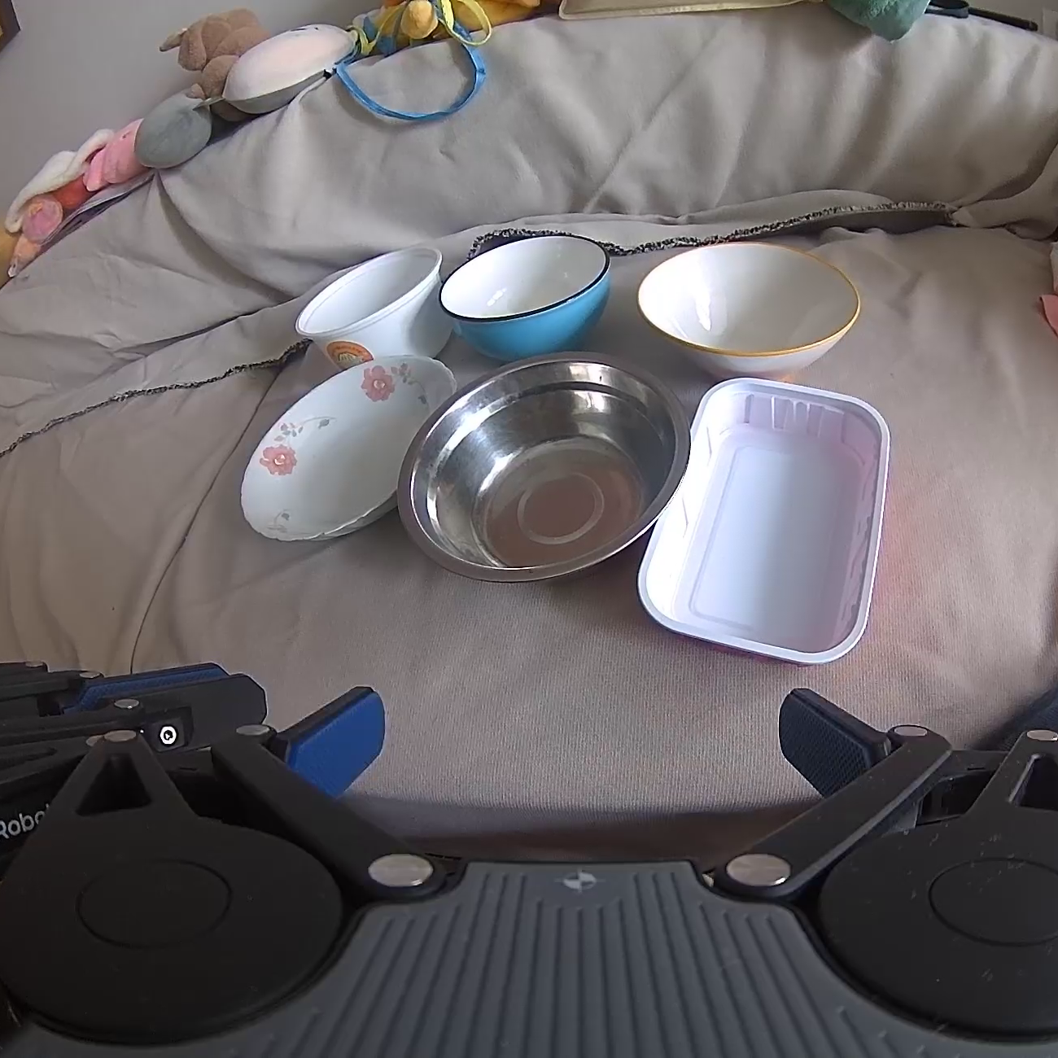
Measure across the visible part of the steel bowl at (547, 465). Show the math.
True size ≈ 16.8 cm
Opposite edges: (410, 535), (677, 402)
Apparent size = √((677 - 410)² + (535 - 402)²) = 298 px
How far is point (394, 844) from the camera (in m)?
0.06
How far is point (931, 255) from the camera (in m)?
0.50
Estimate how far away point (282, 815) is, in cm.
6.3
